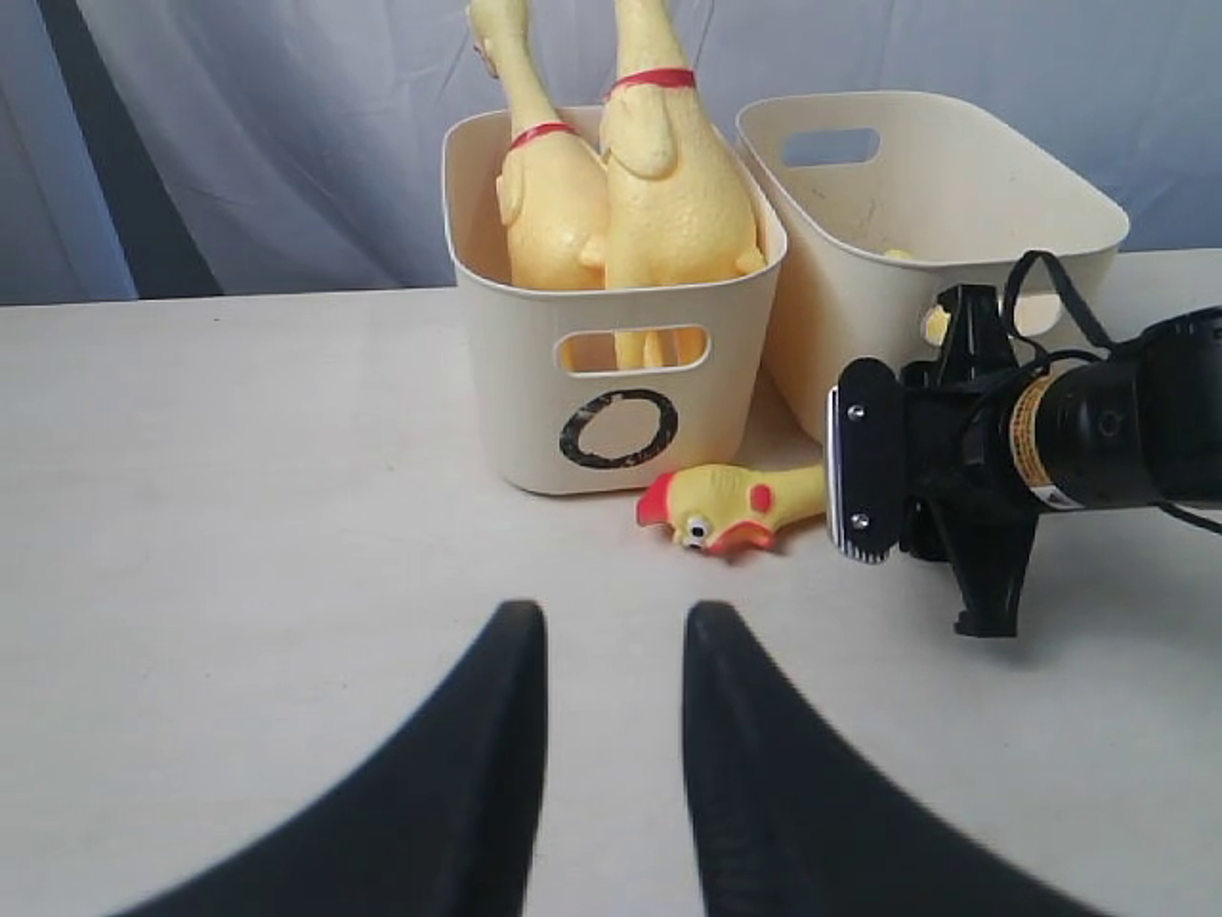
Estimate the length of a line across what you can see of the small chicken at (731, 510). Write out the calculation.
Actual size ~ 4.6 cm
Endpoints: (731, 465), (731, 551)
Size in the image = 551 - 465 = 86 px
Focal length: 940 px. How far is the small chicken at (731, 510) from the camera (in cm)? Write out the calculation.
Distance = focal length * actual size / size in the image = 940 * 4.6 / 86 = 50.3 cm
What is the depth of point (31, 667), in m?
0.445
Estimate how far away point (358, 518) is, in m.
0.528
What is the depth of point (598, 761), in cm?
41.4
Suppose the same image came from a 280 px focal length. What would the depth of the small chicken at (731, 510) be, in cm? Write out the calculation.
Distance = focal length * actual size / size in the image = 280 * 4.6 / 86 = 15.0 cm
